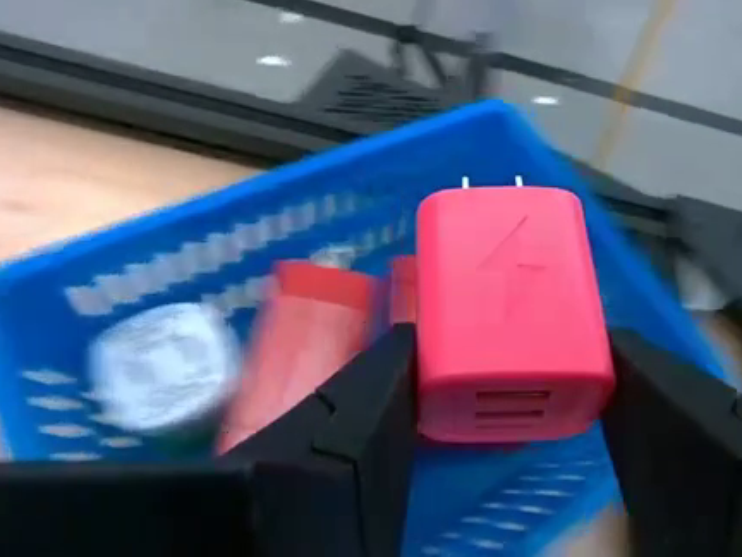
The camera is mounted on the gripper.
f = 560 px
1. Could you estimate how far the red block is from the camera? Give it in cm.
9
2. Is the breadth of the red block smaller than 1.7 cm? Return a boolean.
False
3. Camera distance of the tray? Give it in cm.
14
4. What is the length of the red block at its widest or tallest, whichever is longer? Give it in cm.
5
